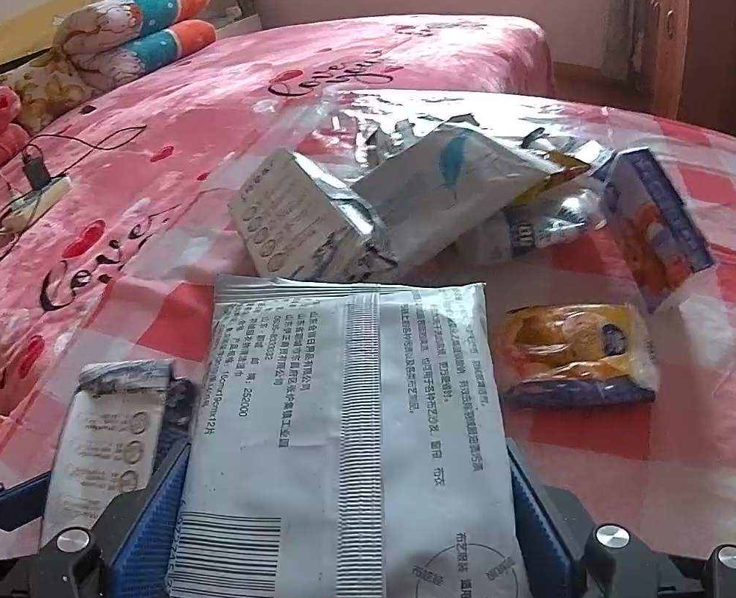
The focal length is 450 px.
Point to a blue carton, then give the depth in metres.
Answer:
[659, 233], 0.184 metres

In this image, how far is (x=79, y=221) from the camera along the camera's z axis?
2.124ft

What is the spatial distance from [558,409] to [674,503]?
0.228ft

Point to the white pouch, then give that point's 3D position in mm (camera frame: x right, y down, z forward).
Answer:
(354,452), at (-3, 35, 99)

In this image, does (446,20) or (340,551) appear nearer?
(340,551)

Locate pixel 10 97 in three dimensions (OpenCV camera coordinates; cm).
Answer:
(-123.6, -74.2, 110.8)

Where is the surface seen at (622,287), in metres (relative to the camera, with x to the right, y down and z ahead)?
(0.144, -0.008, 0.228)

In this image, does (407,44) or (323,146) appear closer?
(323,146)

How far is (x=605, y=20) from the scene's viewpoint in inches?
72.63

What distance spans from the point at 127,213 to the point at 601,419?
672mm

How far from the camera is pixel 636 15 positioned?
1.657 metres

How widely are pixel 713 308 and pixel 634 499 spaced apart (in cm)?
13.2

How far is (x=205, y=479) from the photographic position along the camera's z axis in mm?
95

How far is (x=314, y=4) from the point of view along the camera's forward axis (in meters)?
2.411

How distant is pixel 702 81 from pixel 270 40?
153.1 centimetres

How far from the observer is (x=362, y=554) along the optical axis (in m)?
0.081

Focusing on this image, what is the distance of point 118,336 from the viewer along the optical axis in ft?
0.852

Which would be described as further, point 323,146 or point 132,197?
point 132,197

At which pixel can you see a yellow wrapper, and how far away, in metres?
(573, 353), 0.190 metres

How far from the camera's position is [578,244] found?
0.257 metres
